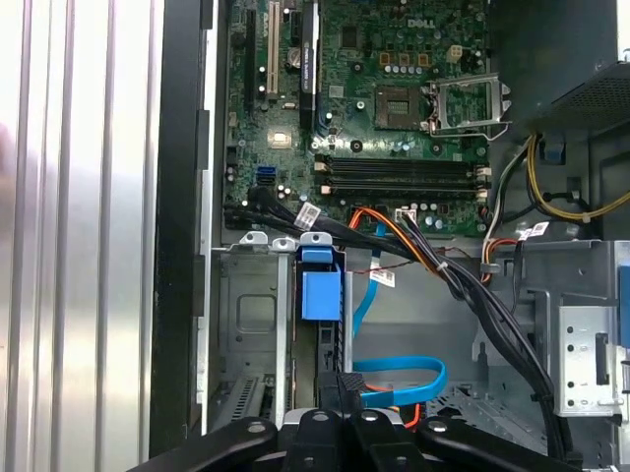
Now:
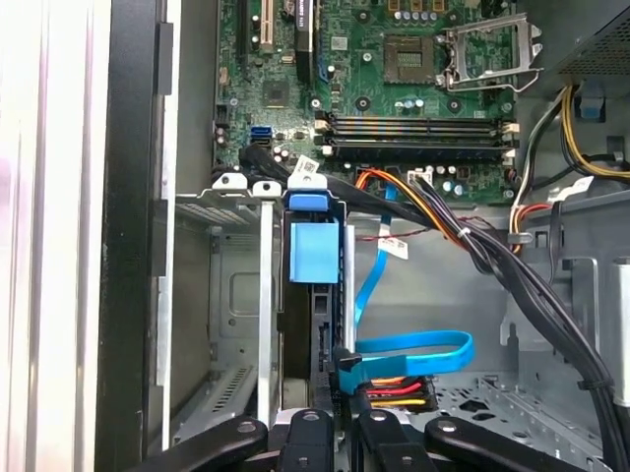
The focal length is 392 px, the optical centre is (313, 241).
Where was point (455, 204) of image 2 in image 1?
[436, 235]
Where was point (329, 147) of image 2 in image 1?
[327, 187]
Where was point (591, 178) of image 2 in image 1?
[546, 223]
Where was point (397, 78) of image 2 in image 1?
[386, 124]
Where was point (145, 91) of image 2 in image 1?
[187, 168]
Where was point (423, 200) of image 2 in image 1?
[408, 237]
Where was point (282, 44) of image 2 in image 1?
[285, 91]
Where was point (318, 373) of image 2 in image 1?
[323, 391]
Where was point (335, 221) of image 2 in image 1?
[337, 269]
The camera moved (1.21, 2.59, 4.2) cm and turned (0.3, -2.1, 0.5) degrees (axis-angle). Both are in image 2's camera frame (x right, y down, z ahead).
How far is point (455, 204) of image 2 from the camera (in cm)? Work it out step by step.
Same point in image 1: (436, 235)
Lens distortion: small
Corrected for the turn = (436, 235) rotated by (-0.3, 2.1, -0.5) degrees = (452, 236)
Parallax in y = 236 - 204 = 32 px
Pixels from centre = 236 - 241 = -5 px
Depth = (focal length × move down - pixels from centre × move ahead) / parallax = (392 × 2.59 - (-5) × 4.2) / 32 = (1015.28 - (-21)) / 32 = 1036.28 / 32 = 32.4 cm
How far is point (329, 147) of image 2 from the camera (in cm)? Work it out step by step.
Same point in image 1: (327, 187)
Lens distortion: small
Corrected for the turn = (327, 187) rotated by (-0.3, 2.1, -0.5) degrees = (341, 189)
Parallax in y = 189 - 147 = 42 px
Pixels from centre = 189 - 241 = -52 px
Depth = (focal length × move down - pixels from centre × move ahead) / parallax = (392 × 2.59 - (-52) × 4.2) / 42 = (1015.28 - (-218.4)) / 42 = 1233.68 / 42 = 29.4 cm
